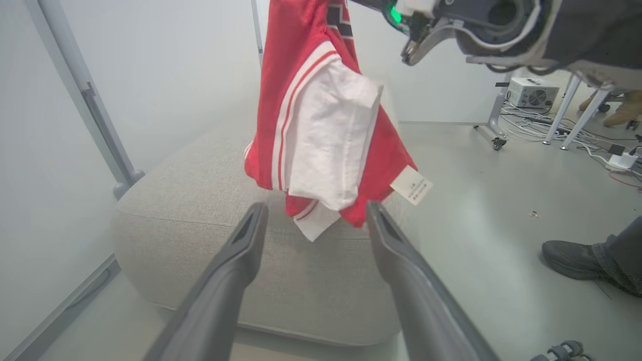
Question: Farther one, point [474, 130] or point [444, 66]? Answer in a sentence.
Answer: When point [474, 130] and point [444, 66] are compared by camera distance, the farther is point [474, 130].

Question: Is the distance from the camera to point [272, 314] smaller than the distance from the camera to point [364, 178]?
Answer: No.

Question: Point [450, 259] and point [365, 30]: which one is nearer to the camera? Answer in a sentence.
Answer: Looking at point [450, 259] and point [365, 30], the camera sits closer to point [450, 259].

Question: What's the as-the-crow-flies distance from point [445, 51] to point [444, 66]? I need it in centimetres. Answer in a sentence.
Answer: The straight-line distance between point [445, 51] and point [444, 66] is 7 centimeters.

